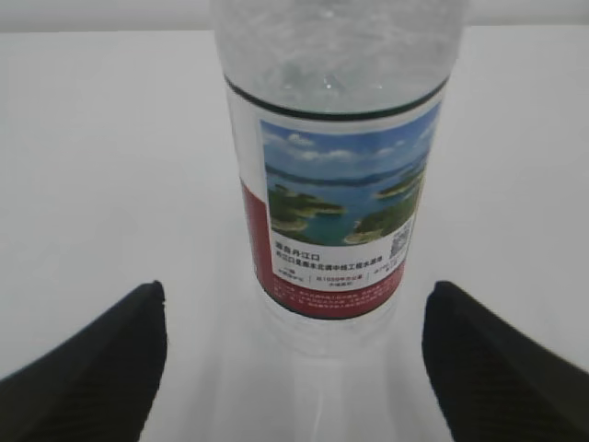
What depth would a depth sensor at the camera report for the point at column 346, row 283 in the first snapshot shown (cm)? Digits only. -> 15.2
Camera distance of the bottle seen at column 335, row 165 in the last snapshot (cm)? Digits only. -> 11.6
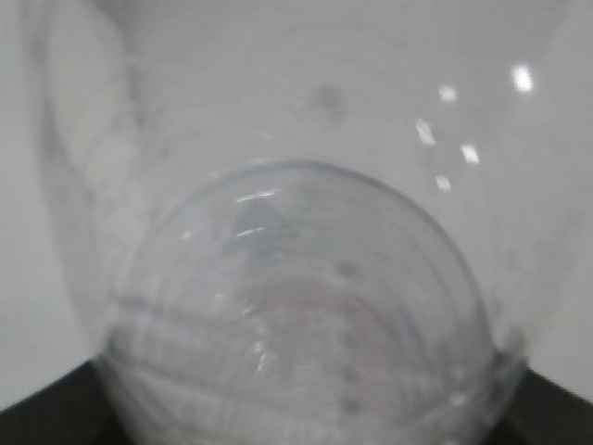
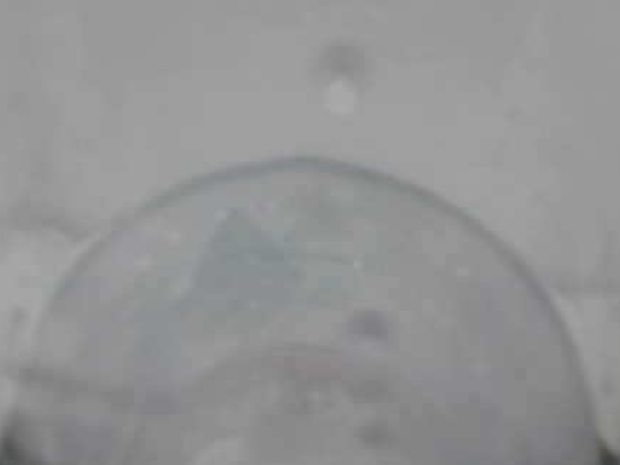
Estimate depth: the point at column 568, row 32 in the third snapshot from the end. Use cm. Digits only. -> 39.4
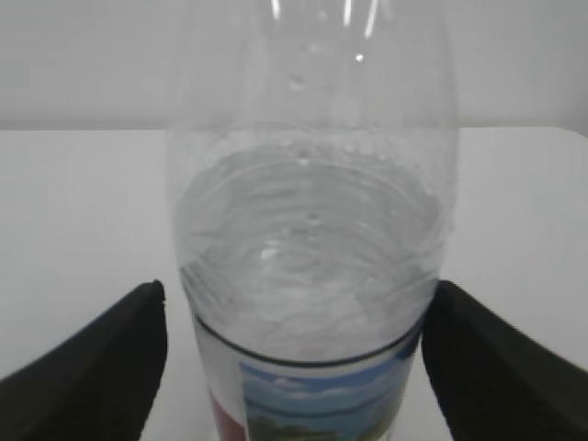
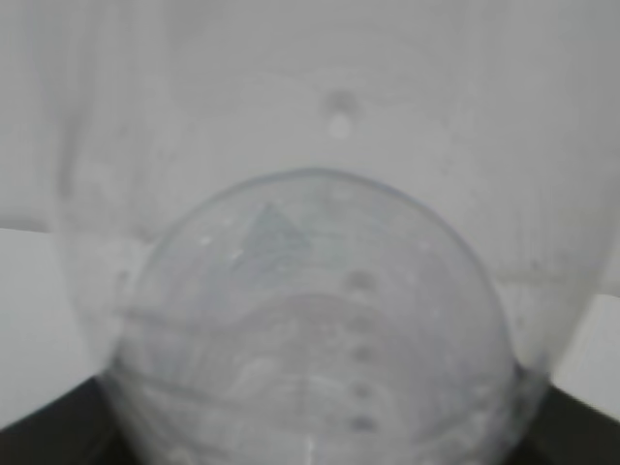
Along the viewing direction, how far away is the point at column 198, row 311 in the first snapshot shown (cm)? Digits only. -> 21.0
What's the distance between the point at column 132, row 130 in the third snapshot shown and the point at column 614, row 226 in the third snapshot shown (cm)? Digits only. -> 31.4
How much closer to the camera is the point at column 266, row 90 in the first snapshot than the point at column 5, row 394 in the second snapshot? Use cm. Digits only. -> 25.5
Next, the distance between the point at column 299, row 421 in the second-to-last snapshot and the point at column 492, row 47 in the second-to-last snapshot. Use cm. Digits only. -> 37.6
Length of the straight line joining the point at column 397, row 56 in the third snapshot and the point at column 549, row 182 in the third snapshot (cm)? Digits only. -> 12.4
